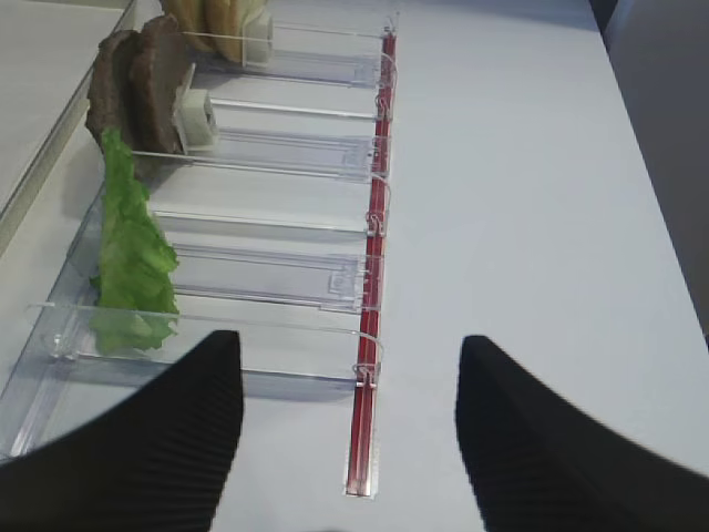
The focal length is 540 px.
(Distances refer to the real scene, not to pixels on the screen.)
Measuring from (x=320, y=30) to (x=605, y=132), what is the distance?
263 mm

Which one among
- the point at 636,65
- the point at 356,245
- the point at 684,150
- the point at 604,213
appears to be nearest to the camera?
the point at 356,245

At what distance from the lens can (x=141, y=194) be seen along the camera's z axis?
0.815ft

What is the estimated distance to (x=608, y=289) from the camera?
1.133ft

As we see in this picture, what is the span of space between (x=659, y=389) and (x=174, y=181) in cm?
33.2

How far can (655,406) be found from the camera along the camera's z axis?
0.301 metres

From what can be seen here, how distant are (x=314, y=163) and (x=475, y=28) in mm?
235

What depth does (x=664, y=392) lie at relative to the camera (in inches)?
12.04

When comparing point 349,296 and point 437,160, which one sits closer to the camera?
point 349,296

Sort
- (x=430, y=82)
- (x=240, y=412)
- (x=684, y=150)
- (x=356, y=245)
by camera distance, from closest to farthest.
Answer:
(x=240, y=412)
(x=356, y=245)
(x=430, y=82)
(x=684, y=150)

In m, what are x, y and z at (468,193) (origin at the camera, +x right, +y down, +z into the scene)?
(0.079, -0.040, 0.389)

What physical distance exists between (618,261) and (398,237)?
14.6cm

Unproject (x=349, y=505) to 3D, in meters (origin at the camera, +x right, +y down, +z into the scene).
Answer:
(-0.004, 0.124, 0.262)

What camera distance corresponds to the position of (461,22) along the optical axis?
1.703 ft

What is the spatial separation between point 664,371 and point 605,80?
0.275 metres

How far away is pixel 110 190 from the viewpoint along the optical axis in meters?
0.264

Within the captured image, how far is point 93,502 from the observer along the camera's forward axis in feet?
0.184

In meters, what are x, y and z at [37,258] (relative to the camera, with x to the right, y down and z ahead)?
(-0.197, 0.006, 0.336)

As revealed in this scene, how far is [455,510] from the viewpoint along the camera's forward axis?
26.4 cm

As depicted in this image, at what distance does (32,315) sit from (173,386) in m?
0.273

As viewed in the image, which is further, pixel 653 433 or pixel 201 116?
pixel 201 116

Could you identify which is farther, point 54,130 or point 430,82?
point 430,82

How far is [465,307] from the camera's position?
332mm
